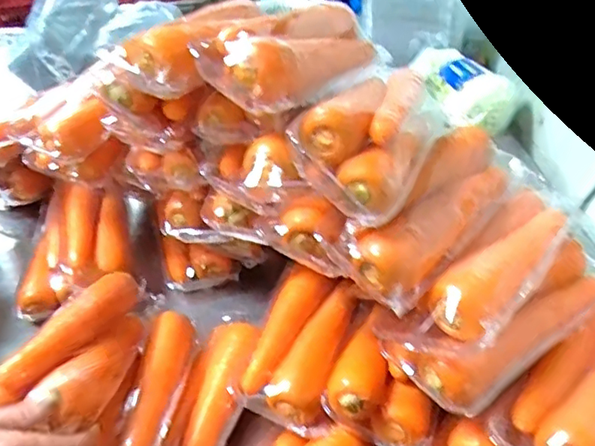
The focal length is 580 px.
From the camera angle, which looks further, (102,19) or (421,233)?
(102,19)

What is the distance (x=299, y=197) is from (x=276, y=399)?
0.568 feet

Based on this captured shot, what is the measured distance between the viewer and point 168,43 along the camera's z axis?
1.567ft

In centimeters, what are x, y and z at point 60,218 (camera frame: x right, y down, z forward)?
(-28.5, -0.6, 69.2)

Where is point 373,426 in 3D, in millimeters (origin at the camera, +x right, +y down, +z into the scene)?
(62, 165, 466)

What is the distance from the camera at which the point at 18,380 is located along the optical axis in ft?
1.383

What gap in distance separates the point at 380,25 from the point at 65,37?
589 millimetres

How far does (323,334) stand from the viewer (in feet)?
1.784

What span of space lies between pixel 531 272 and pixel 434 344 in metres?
0.095

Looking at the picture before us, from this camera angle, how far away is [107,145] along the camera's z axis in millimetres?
650

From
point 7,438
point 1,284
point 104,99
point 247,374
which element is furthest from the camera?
point 1,284

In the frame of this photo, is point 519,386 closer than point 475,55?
Yes

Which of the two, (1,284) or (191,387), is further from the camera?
(1,284)

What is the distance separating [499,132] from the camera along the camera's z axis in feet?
3.007

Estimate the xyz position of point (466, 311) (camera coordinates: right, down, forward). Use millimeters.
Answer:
(121, 63, 413)

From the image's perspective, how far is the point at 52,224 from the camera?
27.56 inches

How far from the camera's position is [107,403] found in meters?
0.461

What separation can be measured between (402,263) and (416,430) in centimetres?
15.0

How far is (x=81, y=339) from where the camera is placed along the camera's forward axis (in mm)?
488

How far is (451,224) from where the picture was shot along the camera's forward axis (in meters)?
0.450

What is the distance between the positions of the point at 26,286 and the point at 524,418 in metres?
0.542

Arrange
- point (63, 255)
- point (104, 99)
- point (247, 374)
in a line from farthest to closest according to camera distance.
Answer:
1. point (63, 255)
2. point (104, 99)
3. point (247, 374)

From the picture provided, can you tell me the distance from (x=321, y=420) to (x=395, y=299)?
0.150m
